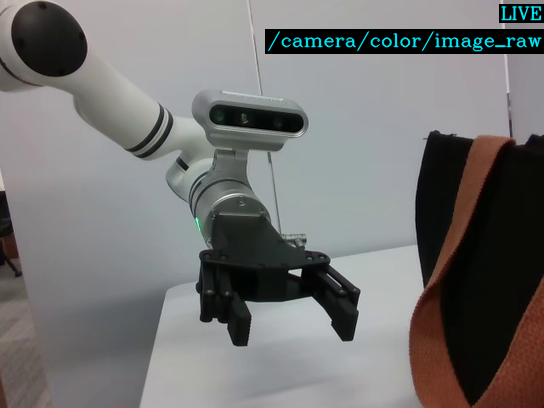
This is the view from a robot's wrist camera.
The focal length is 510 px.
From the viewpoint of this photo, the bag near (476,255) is 31.7 cm away.
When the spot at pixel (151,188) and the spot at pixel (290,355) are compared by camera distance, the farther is the spot at pixel (151,188).
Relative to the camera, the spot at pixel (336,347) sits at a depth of 53.2 cm.
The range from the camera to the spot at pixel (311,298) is 68.0 cm.
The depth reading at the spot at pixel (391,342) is 52.7 cm.
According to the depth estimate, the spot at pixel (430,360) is 34.7 cm from the camera.
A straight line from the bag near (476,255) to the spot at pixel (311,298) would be 38.3 cm long.
